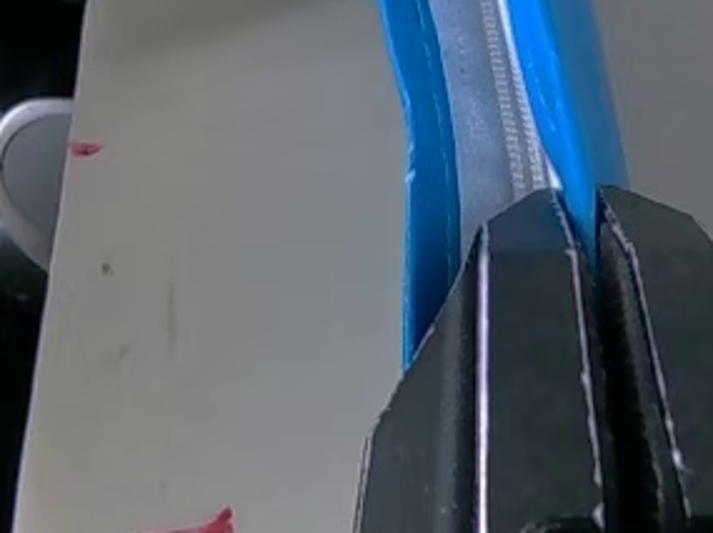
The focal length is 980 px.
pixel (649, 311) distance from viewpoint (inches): 2.7
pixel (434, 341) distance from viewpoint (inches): 2.8
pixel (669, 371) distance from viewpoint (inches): 2.5
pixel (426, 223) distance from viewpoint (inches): 4.2
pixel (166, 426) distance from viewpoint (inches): 7.6
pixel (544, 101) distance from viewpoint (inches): 3.8
